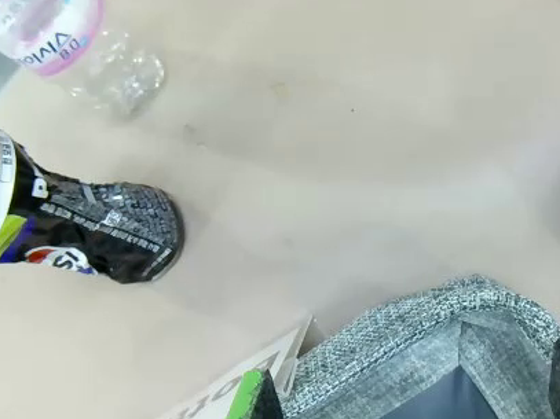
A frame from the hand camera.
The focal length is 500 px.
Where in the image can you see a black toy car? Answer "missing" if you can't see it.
missing
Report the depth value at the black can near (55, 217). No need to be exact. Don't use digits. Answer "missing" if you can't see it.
one hundred ninety-nine millimetres
